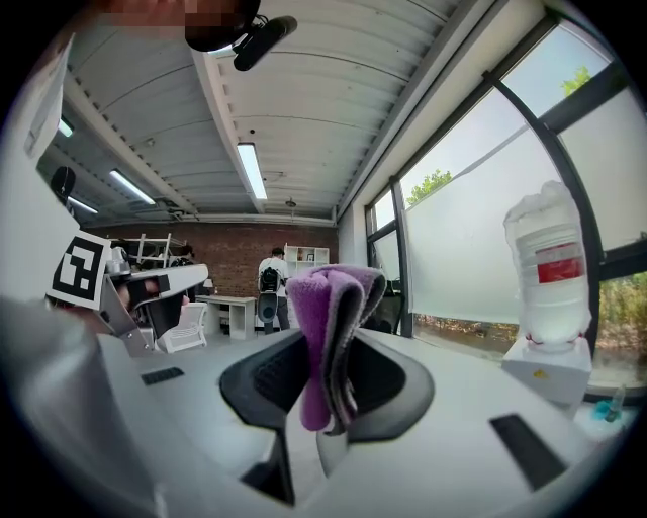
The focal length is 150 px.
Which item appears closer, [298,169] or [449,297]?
[449,297]

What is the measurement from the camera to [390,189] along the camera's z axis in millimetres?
2009

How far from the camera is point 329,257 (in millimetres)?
3660

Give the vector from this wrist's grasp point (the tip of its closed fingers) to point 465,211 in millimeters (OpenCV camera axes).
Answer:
(1169, -407, 895)

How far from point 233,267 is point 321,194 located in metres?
2.561

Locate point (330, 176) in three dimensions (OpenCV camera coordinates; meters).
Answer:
(0.040, -1.333, 2.459)

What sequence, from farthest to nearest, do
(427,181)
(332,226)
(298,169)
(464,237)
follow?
(332,226), (298,169), (427,181), (464,237)

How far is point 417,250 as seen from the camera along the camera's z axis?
1.624 m

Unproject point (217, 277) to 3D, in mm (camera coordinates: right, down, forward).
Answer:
(-2515, 547, 3028)

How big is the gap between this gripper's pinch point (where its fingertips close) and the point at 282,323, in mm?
2781

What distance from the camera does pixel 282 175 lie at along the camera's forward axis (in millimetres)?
2388

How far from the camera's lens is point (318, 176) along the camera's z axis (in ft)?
8.065

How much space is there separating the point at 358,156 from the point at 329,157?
430mm

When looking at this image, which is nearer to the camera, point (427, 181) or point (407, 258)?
point (427, 181)

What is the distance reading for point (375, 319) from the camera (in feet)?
4.812

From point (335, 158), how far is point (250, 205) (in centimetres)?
233.0

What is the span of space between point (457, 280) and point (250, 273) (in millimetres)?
3578

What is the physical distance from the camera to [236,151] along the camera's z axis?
1534 mm

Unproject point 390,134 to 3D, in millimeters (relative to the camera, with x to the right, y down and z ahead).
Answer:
(704, -1340, 1373)

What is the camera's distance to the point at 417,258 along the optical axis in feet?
5.316

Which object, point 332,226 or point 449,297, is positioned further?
point 332,226

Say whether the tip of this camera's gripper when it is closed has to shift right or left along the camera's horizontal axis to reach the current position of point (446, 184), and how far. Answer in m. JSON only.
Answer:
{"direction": "right", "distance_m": 1.148}

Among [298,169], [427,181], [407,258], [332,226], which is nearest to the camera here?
[427,181]

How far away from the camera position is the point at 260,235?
3.400 metres

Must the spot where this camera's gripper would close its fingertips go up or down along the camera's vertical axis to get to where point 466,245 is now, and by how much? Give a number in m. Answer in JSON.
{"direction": "up", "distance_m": 0.123}

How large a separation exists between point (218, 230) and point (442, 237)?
4.230 meters

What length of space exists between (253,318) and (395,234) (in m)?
2.999
